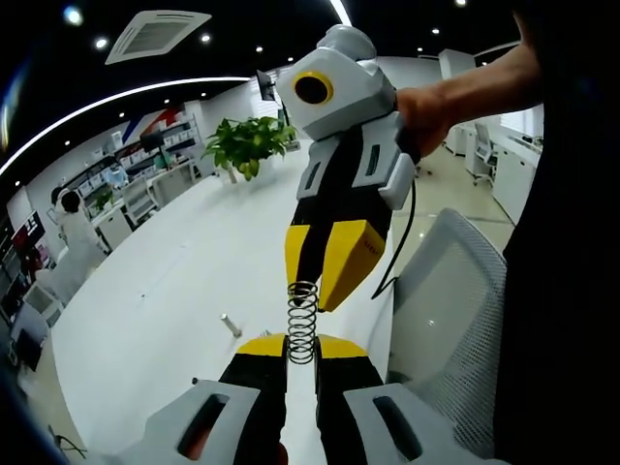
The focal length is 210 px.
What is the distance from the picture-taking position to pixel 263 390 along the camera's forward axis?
5.5 cm

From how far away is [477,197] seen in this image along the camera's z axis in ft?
6.407

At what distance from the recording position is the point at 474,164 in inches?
88.47

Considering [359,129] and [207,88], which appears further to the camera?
[207,88]

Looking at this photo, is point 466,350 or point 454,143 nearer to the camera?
point 466,350

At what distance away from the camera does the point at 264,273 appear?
42.3 cm

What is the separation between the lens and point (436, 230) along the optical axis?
26.2 centimetres

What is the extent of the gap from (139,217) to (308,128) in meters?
3.115

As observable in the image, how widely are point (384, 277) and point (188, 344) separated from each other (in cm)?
37.6

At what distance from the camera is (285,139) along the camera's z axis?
74.9 centimetres

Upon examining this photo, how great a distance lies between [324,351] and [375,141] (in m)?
0.121

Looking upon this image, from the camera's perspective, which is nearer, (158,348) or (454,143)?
(158,348)

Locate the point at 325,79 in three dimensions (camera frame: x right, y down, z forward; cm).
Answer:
(1.3, -10.3, 10.0)

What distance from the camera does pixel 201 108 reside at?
5410 mm

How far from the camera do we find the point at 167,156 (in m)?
3.220

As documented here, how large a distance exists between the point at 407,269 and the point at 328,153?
266 mm

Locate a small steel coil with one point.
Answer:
(303,323)

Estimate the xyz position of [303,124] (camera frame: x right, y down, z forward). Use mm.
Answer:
(-1, -93, 144)
